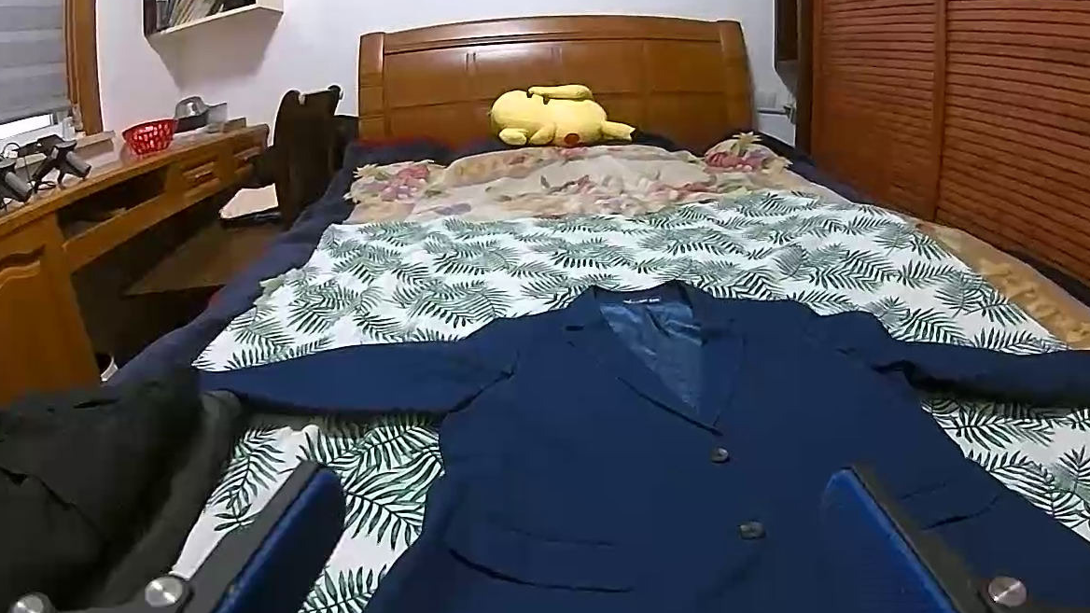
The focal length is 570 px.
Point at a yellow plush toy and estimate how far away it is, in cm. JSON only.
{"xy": [554, 115], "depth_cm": 179.2}
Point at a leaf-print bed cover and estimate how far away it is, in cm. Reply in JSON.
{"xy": [593, 261], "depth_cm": 98.1}
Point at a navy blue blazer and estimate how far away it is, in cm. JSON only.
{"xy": [620, 522], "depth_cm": 39.2}
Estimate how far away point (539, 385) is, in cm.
58.1
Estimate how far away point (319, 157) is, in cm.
149.8
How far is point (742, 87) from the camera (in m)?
2.036
